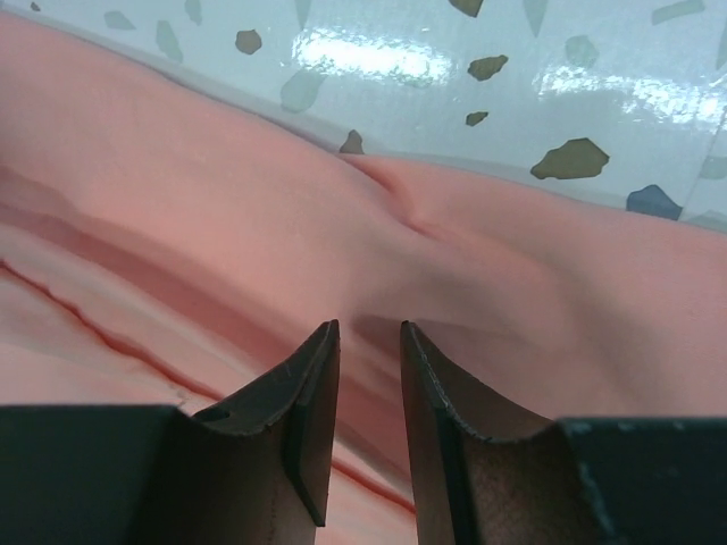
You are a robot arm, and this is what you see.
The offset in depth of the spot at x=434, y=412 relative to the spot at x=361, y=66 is -61 millimetres.
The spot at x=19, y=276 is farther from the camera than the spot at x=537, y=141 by 104 millimetres.
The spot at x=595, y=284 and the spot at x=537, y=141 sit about 43 millimetres from each other.
